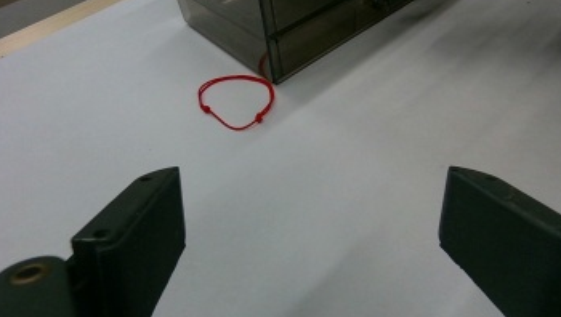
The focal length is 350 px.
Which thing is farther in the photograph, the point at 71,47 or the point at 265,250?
the point at 71,47

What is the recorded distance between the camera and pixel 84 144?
0.23 meters

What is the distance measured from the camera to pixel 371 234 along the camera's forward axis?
0.552ft

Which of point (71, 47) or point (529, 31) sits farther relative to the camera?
point (71, 47)

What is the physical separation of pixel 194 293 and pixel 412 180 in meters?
0.12

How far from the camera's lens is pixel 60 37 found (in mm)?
338

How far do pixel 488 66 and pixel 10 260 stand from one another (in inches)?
12.32

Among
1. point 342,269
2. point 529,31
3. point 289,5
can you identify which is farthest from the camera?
point 529,31

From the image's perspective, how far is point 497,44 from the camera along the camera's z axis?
0.25m

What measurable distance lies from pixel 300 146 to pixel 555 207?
5.22 inches

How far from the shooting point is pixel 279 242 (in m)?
0.17

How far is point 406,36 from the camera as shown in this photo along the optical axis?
0.881 ft

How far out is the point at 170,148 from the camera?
0.22 metres

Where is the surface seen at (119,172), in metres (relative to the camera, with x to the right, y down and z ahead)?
(-0.099, 0.008, 0.215)

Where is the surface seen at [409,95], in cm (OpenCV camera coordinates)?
(8.4, -4.1, 22.7)

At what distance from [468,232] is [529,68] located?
201 mm

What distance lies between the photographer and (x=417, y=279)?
152 mm

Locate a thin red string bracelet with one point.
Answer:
(236, 101)
